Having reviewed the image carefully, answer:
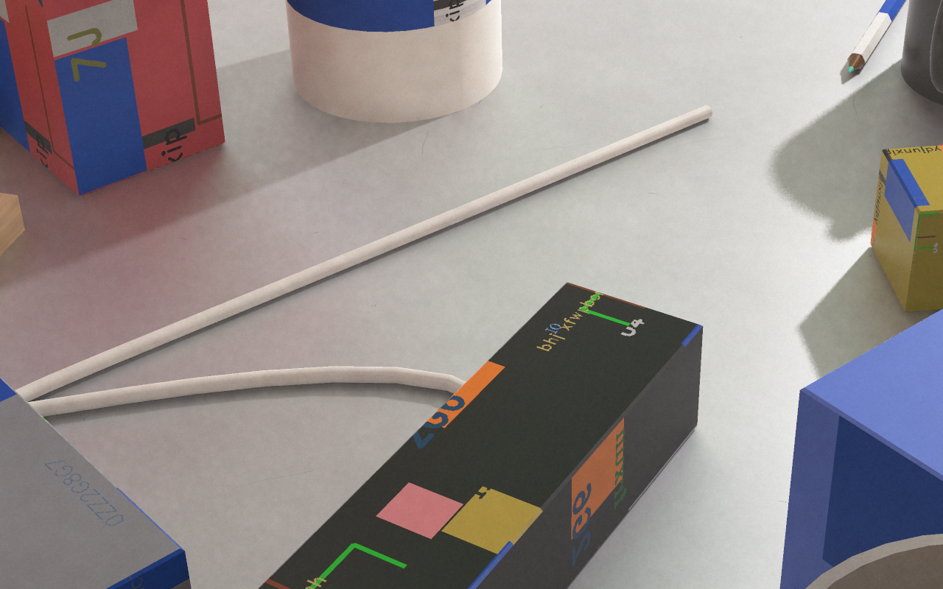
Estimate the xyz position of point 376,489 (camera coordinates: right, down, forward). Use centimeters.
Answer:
(-2.5, 5.1, 44.9)

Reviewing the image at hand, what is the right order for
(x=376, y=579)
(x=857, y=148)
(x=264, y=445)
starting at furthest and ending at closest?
(x=857, y=148) > (x=264, y=445) > (x=376, y=579)

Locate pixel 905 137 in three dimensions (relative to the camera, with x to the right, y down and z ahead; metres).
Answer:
(0.168, -0.061, 0.669)

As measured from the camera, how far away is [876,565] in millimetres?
336

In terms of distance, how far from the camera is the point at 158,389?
1.782 feet

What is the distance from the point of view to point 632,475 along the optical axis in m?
0.490

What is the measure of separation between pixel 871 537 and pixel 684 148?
0.874ft

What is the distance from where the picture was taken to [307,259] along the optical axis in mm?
610

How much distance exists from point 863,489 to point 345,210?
0.268m

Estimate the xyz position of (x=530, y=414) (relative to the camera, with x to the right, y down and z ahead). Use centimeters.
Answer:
(1.6, 3.3, 47.2)

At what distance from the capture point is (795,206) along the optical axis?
2.066 feet

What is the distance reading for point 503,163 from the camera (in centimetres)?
66.1

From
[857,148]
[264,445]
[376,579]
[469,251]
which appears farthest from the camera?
[857,148]

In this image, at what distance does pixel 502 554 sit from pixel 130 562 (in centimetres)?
9.1

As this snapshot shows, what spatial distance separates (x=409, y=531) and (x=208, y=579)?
0.245ft

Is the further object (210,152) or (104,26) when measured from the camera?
(210,152)

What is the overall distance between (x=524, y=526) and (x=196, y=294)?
0.658 ft

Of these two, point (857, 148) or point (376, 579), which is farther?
point (857, 148)

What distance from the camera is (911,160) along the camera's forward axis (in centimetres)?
57.7

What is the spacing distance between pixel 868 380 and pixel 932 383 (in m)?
0.015

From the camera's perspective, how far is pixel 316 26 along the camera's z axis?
677 mm

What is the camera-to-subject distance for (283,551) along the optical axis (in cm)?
48.7
